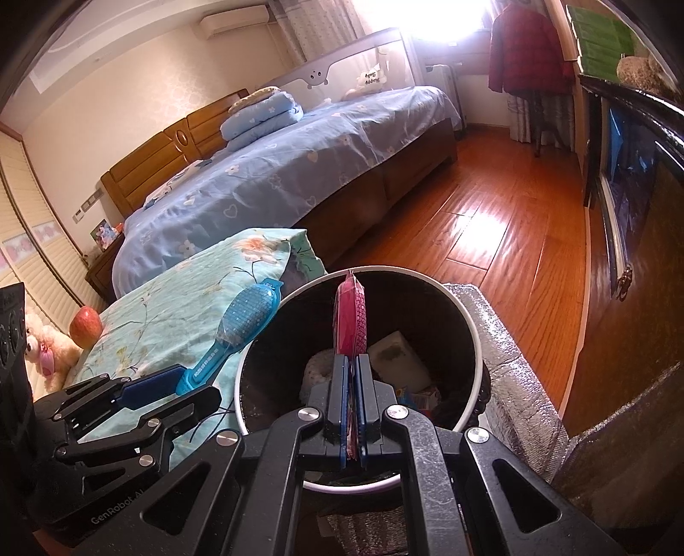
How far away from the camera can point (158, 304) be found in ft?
1.09

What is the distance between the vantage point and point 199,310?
27.3cm

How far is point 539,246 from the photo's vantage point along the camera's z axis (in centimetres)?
77.4

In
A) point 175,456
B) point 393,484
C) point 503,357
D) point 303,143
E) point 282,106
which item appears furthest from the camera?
point 282,106

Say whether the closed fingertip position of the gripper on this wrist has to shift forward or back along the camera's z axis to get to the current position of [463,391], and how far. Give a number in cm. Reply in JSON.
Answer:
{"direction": "forward", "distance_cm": 3.8}

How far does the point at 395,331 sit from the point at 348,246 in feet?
2.41

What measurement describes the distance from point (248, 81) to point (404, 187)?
2.51 m

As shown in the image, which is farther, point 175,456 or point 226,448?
point 175,456

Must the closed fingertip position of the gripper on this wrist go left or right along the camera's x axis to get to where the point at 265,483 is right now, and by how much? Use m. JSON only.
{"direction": "left", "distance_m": 0.021}

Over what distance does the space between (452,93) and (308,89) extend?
3.885ft

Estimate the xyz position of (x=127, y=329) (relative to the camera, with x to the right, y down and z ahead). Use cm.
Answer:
(-37.3, 6.0, 32.9)

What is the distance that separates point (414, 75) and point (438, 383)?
173.1cm

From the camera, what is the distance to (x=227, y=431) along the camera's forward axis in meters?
0.07

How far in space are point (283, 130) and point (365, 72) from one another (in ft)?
2.58

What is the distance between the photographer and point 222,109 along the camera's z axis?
78.90 inches

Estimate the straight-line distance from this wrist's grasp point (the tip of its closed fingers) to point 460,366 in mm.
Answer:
121

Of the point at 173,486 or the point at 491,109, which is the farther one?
the point at 491,109

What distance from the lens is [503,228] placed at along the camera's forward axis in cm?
89.6

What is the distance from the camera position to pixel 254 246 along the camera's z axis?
0.36m

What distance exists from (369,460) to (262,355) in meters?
0.19

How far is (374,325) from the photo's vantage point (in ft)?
0.97

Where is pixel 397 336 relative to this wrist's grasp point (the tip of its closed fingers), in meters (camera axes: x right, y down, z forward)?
(0.056, 0.012, 0.165)

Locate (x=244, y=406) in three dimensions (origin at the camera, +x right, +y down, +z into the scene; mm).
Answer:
(-84, 91, 189)

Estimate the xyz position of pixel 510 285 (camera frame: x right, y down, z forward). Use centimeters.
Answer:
(51.0, -2.5, 71.3)

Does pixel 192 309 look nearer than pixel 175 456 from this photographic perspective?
No

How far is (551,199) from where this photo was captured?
0.93 metres

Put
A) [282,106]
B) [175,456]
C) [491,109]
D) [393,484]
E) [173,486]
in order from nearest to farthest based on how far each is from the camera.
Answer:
[173,486] → [393,484] → [175,456] → [282,106] → [491,109]
